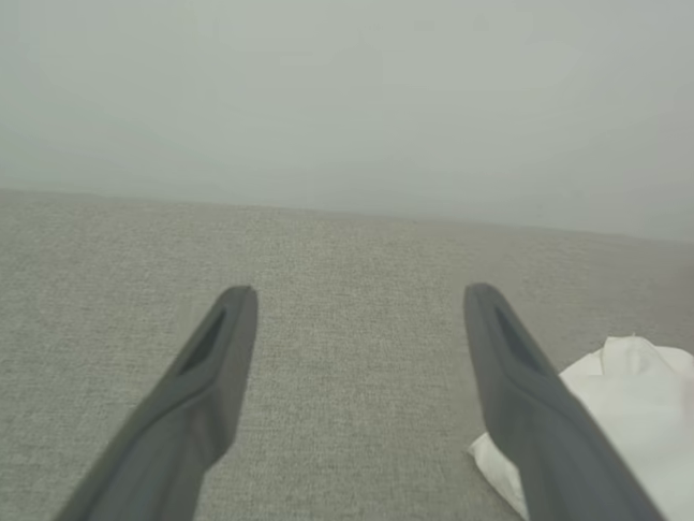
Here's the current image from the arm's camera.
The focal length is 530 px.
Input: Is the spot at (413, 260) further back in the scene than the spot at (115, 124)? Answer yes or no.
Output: no
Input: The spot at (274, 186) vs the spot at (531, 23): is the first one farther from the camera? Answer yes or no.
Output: yes
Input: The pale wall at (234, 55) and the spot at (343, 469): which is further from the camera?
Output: pale wall at (234, 55)
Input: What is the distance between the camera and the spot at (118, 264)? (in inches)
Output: 12
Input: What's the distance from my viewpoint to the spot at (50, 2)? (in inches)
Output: 18
